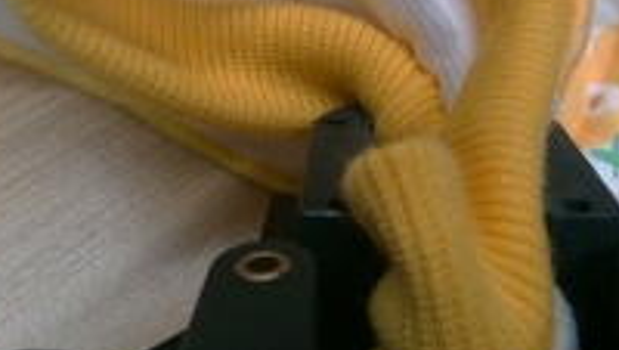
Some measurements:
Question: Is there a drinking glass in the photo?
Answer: No, there is no drinking glass in view.

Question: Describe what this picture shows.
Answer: Yellow ribbed knit fabric is bunched up around black gripper parts, with a pale wood-grain surface on the left and some patterned white fabric on the right.

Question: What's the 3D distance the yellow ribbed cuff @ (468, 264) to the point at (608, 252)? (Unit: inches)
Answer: Roughly 0.8 inches.

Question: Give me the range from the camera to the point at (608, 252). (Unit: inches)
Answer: Roughly 3.0 inches.

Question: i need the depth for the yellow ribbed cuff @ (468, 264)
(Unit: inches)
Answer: Roughly 2.7 inches.

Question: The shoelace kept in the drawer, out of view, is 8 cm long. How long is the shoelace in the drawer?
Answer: The shoelace is 8 cm long.

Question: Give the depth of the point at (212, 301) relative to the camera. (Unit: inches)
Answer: Roughly 2.7 inches.

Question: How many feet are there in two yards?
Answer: Six feet

